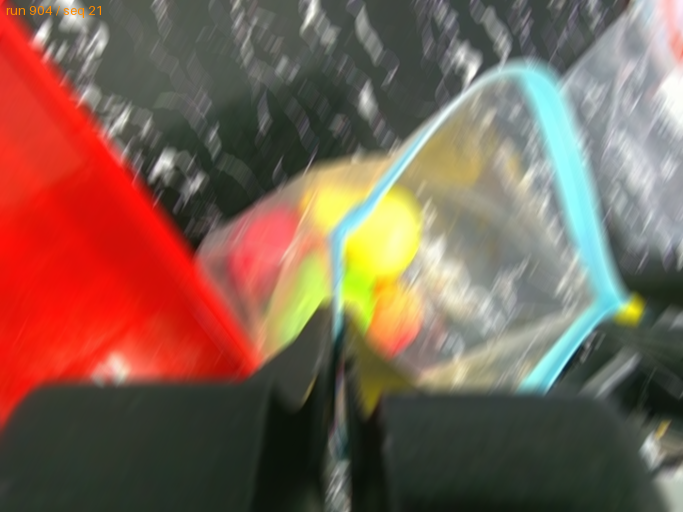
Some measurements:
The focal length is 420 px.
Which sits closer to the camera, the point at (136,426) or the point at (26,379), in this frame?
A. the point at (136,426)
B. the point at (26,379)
A
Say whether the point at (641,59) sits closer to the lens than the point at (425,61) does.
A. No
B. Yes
A
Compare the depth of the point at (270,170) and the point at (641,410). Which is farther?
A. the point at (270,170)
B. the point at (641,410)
B
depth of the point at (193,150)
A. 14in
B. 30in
A
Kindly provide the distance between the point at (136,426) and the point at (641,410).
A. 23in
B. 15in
A
